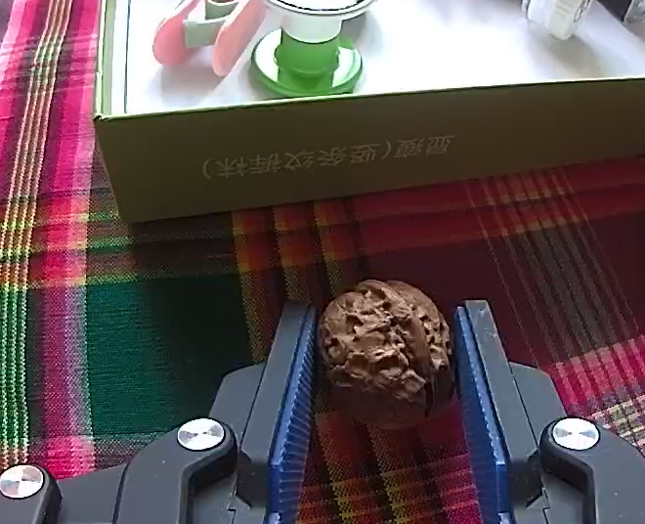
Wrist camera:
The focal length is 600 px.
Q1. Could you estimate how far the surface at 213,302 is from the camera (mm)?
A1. Looks like 136 mm.

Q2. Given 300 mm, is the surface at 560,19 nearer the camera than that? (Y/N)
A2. Y.

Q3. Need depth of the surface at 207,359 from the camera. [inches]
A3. That's 5.1 in.

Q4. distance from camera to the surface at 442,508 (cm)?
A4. Approximately 11.5 cm.

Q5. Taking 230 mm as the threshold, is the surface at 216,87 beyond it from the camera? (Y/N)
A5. N.

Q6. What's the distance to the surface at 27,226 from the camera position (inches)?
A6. 5.5 in from the camera.

